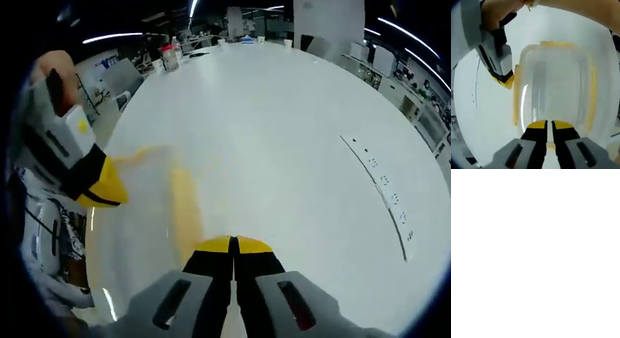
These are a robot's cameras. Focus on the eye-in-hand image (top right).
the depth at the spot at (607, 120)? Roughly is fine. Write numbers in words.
Fourteen centimetres
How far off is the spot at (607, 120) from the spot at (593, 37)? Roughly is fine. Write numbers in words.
Twenty-seven centimetres
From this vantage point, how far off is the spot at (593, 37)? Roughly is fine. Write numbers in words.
Sixteen centimetres
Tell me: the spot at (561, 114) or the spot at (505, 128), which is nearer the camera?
The spot at (561, 114)
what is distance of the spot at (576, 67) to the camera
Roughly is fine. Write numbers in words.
Eighteen centimetres
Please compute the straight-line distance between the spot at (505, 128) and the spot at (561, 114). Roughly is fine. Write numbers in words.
Twenty centimetres
